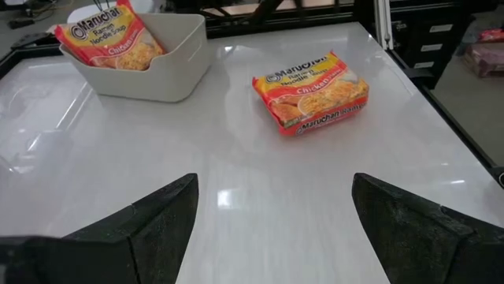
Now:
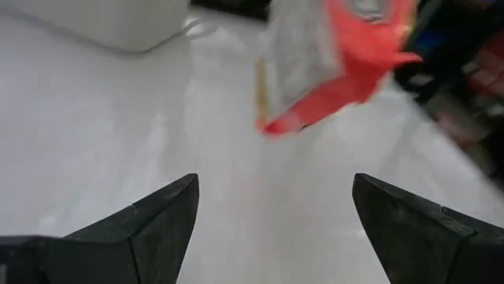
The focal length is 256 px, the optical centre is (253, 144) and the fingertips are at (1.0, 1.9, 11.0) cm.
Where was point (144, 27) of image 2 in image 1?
[181, 81]
